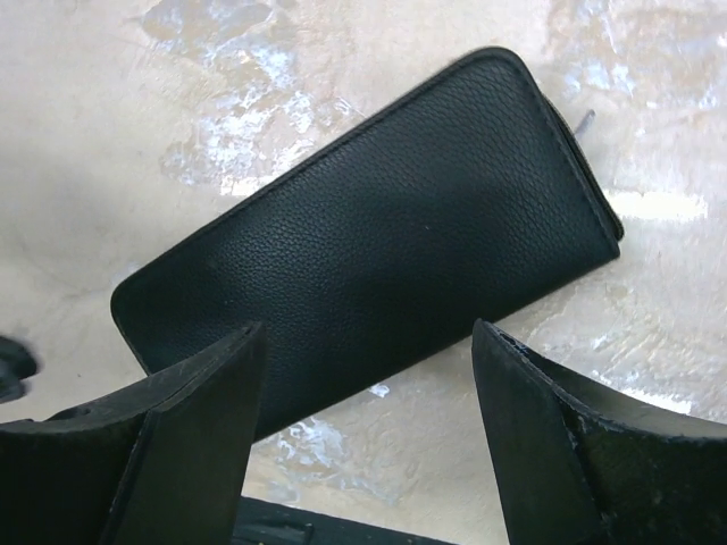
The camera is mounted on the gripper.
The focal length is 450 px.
How long is the black zippered fabric case near (458, 207) in reality in cm? Answer in JSON. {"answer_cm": 21.7}
Give me the width of the black zippered fabric case near (458, 207), please. Answer in cm. Answer in JSON. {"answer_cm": 10.0}
Please estimate how far the black zippered fabric case near (458, 207) lies from the zip near (617, 226). Answer in cm. Answer in JSON. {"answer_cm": 6.3}
